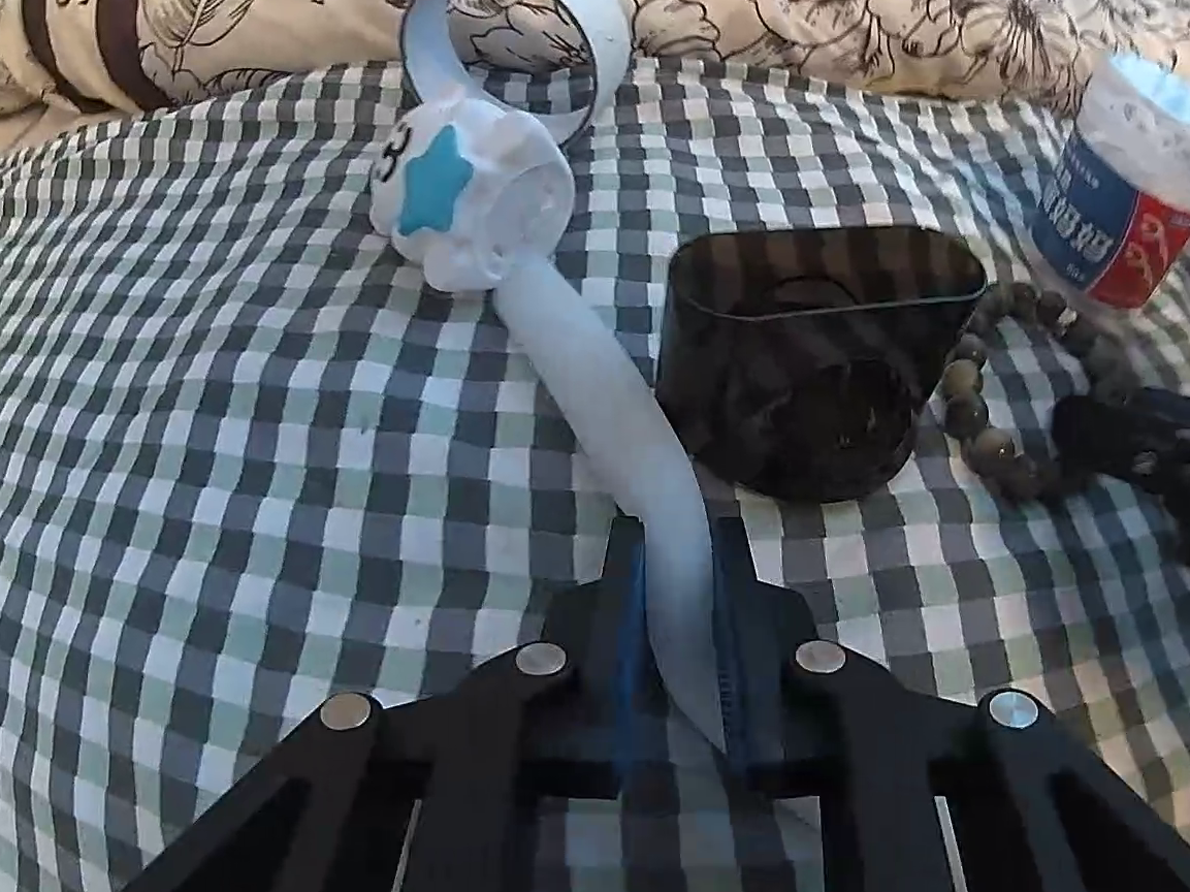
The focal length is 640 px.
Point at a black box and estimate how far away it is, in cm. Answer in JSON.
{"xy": [801, 372], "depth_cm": 12.3}
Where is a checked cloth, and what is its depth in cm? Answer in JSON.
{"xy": [181, 444], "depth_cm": 12.8}
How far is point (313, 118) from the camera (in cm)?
21.9
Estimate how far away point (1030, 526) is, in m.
0.136
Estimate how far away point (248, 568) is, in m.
0.112
